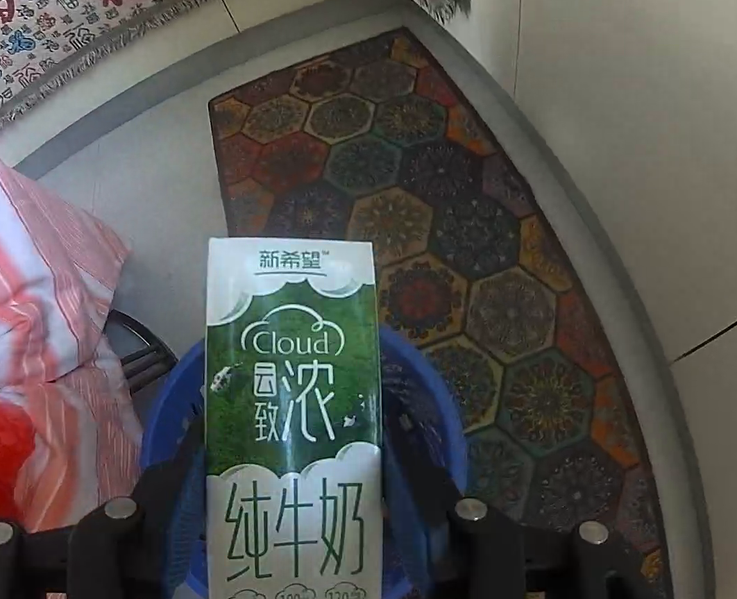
Q: I need to know which of the point at (x=402, y=361) and the point at (x=515, y=96) is farther from the camera.
A: point at (x=515, y=96)
Q: I need to know which of the point at (x=11, y=210) and the point at (x=12, y=47) is farther from the camera.
A: point at (x=12, y=47)
Q: I need to know which of the point at (x=327, y=293) and the point at (x=414, y=339) is farther from the camera.
A: point at (x=414, y=339)
Q: So how far is the point at (x=402, y=361) from the point at (x=327, y=293)? I need it in inches. Number only.
A: 7.0
Q: Is the point at (x=567, y=461) out past 9.6 in from the camera? Reply YES or NO.
A: YES.
Q: what's the real distance the point at (x=414, y=339) to the point at (x=11, y=210)
I need it in inches. Number only.
A: 17.6
